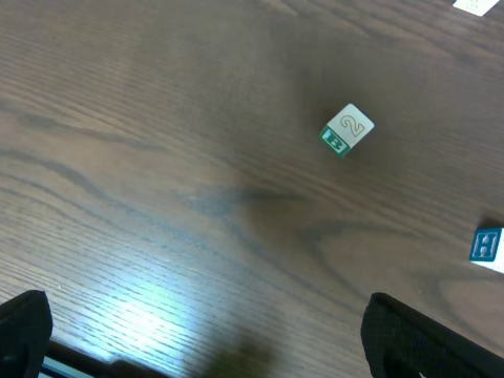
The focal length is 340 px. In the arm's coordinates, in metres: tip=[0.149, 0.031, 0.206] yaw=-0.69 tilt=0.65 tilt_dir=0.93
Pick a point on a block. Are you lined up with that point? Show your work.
Block: pixel (502, 248)
Where the gripper would land if it went straight down: (211, 272)
Error right in the picture ~ 0.234 m
Error up in the picture ~ 0.022 m
Picture right, in the arm's axes = (cos(yaw), sin(yaw)) = (cos(-0.69), sin(-0.69)) = (0.771, -0.637)
Picture up, in the arm's axes = (-sin(yaw), cos(yaw)) = (0.637, 0.771)
Move = error right * picture right + error up * picture up = 0.234 * (0.771, -0.637) + 0.022 * (0.637, 0.771) = (0.194, -0.132) m
New position = tip + move = (0.149, 0.031) + (0.194, -0.132) = (0.343, -0.101) m
Length of the move = sqrt(0.194**2 + (-0.132)**2) = 0.235 m
Lined up (within 0.02 m)? 0.235 >= 0.02, so no
